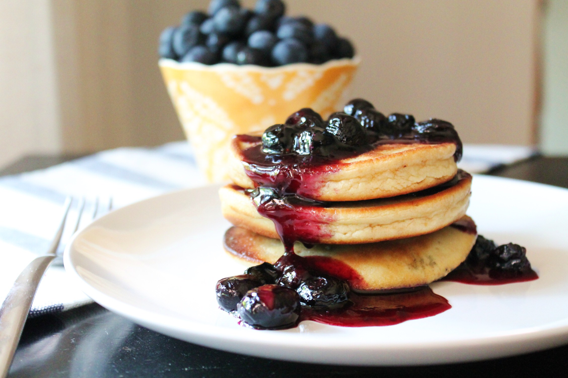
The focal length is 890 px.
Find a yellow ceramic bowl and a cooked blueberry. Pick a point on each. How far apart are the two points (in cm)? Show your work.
Yellow ceramic bowl: pixel (248, 101), depth ≈ 46.1 cm
Cooked blueberry: pixel (270, 307), depth ≈ 25.9 cm
Offset in the image plane ≈ 8.1 cm
Depth offset = 46.1 - 25.9 = 20.2 cm
Distance = sqrt(offset in the image plane^2 + depth offset^2) = sqrt(8.1^2 + 20.2^2) = 21.8 cm
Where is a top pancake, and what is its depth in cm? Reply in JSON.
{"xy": [368, 172], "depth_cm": 29.0}
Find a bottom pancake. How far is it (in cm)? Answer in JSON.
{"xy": [368, 256], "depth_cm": 29.8}
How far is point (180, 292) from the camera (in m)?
0.29
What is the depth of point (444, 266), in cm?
30.2
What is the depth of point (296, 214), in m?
0.29
